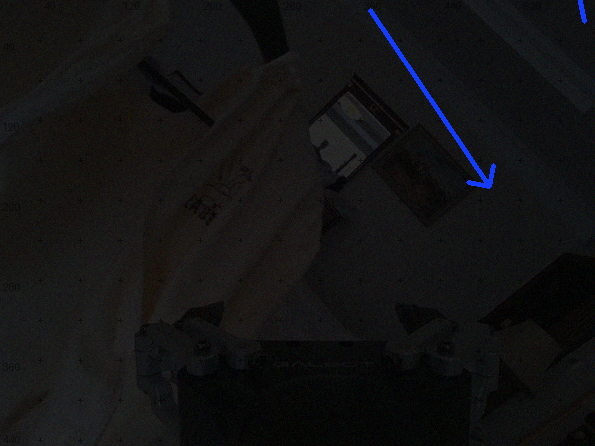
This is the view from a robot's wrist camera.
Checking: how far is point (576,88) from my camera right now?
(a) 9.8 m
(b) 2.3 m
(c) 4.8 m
(b)
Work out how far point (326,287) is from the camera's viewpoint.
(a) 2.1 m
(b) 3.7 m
(b)
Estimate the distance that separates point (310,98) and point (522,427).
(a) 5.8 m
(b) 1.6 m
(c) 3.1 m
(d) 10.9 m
(c)
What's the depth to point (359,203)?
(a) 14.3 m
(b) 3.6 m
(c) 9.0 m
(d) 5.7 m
(b)
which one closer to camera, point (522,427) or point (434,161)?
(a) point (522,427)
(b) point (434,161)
(a)
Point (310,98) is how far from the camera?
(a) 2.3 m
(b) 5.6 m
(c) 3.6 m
(c)
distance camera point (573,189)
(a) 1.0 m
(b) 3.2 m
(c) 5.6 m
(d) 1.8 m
(b)
